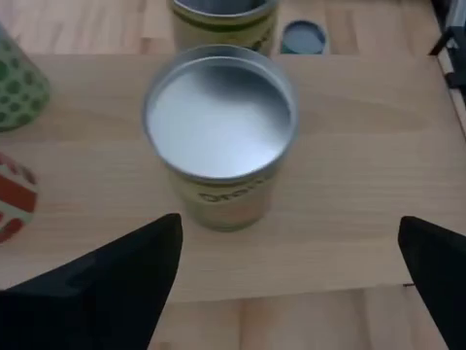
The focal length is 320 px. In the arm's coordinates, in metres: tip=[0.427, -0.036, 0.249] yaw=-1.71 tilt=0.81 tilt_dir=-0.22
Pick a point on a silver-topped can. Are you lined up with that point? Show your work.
Silver-topped can: at (218, 122)
Where the gripper would land if lowered straight down: (271, 279)
Error right in the picture ≈ -0.031 m
Error up in the picture ≈ 0.050 m
Picture right, in the arm's axes = (cos(yaw), sin(yaw)) = (cos(-1.71), sin(-1.71)) = (-0.139, -0.990)
Picture up, in the arm's axes = (-sin(yaw), cos(yaw)) = (0.990, -0.139)
Move = error right × picture right + error up × picture up = -0.031 × (-0.139, -0.990) + 0.050 × (0.990, -0.139) = (0.054, 0.024) m
Goal = tip + move = (0.427, -0.036) + (0.054, 0.024) = (0.481, -0.012) m
Distance to move = √(0.054² + 0.024²) = 0.059 m
Lined up (within 0.02 m)? 0.059 ≥ 0.02, so no
